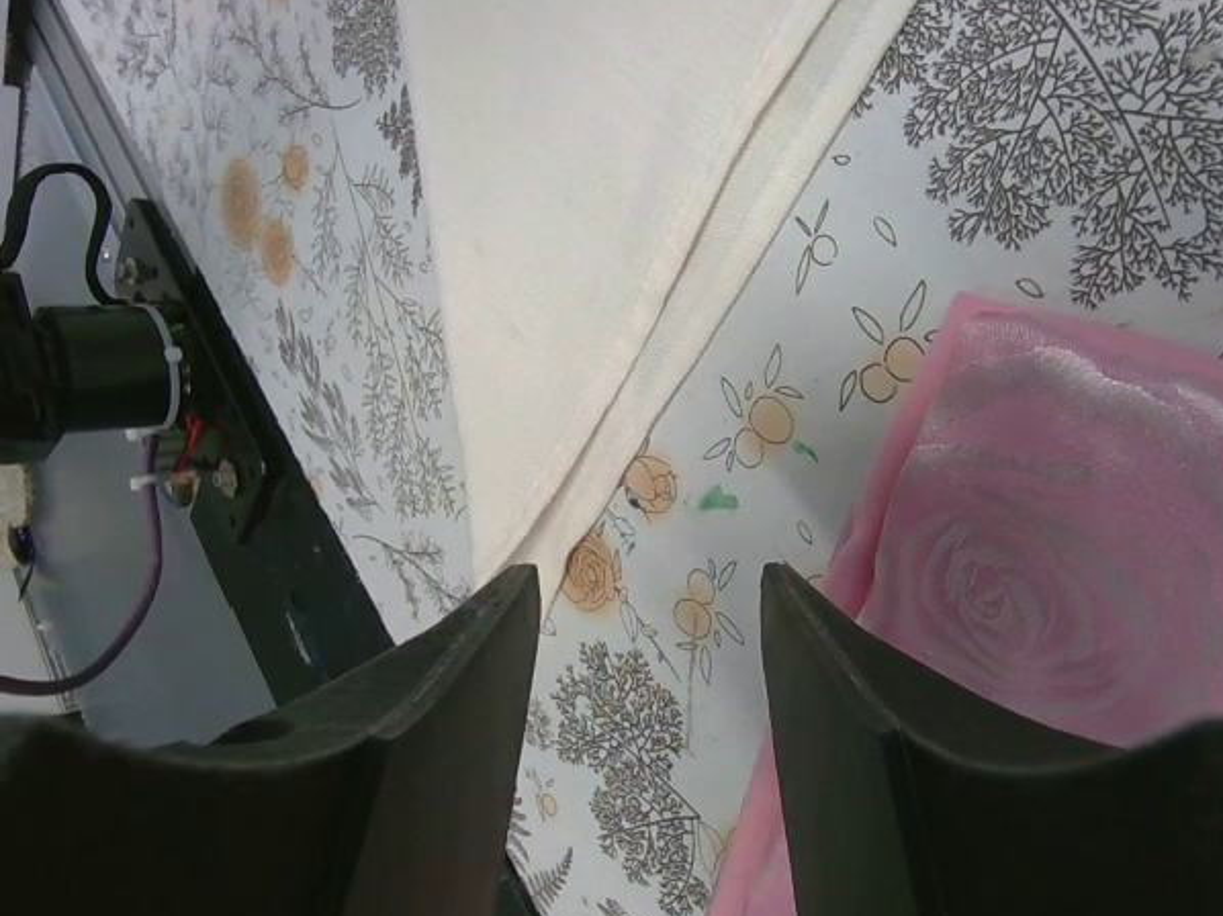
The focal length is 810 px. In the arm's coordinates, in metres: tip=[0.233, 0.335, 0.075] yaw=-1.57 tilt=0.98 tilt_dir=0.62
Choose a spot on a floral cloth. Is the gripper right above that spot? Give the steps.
Floral cloth: pixel (1084, 144)
Where the gripper would land: (810, 534)
Gap right in the picture: about 0.056 m
Gap up in the picture: about 0.081 m
Picture right, in the arm's axes = (cos(yaw), sin(yaw)) = (cos(-1.57), sin(-1.57)) = (0.001, -1.000)
Picture up, in the arm's axes = (-sin(yaw), cos(yaw)) = (1.000, 0.001)
Move = gap right * picture right + gap up * picture up = 0.056 * (0.001, -1.000) + 0.081 * (1.000, 0.001) = (0.081, -0.056) m
Goal = tip + move = (0.233, 0.335) + (0.081, -0.056) = (0.314, 0.279) m
Length of the move = sqrt(0.081^2 + (-0.056)^2) = 0.098 m
Lined up (within 0.02 m)? 0.098 >= 0.02, so no
